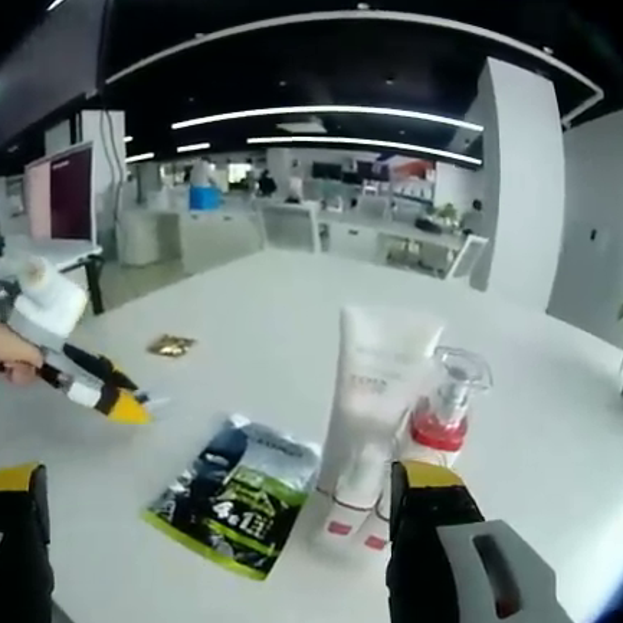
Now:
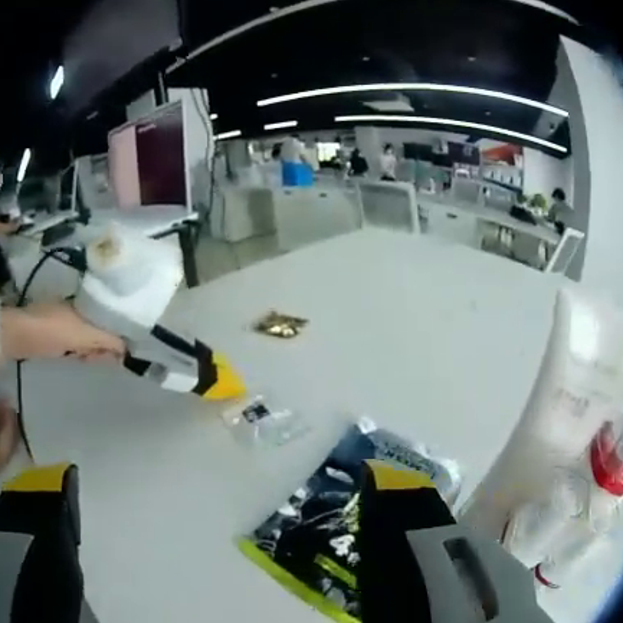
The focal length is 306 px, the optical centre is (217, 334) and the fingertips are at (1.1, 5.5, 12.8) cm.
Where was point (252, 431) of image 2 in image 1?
[146, 431]
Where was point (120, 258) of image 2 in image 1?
[43, 279]
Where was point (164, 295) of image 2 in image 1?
[75, 313]
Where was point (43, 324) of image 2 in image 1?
out of view
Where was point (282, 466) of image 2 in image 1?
[171, 456]
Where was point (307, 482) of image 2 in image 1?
[191, 466]
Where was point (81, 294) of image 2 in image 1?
[13, 313]
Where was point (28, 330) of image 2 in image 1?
out of view
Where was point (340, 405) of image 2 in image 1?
[219, 406]
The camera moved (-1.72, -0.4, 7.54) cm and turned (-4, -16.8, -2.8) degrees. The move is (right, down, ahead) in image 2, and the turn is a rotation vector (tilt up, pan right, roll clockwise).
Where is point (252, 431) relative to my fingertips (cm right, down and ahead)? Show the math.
Match in image 1: (146, 431)
Lens distortion: too large to triangulate
Depth ~ 26.8 cm
Right of the camera ~ 3.2 cm
Down from the camera ~ 8.9 cm
From the fingertips = (right, down, depth) - fingertips = (3.2, 8.9, 26.8) - (1.1, 5.5, 12.8) = (2.1, 3.4, 14.0) cm
Is that point where the fingertips would close? no
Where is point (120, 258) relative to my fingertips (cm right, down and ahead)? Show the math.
Match in image 1: (43, 279)
Lens distortion: too large to triangulate
Depth ~ 18.1 cm
Right of the camera ~ -6.1 cm
Down from the camera ~ -4.8 cm
From the fingertips = (right, down, depth) - fingertips = (-6.1, -4.8, 18.1) - (1.1, 5.5, 12.8) = (-7.2, -10.3, 5.3) cm
Is that point where the fingertips would close? no
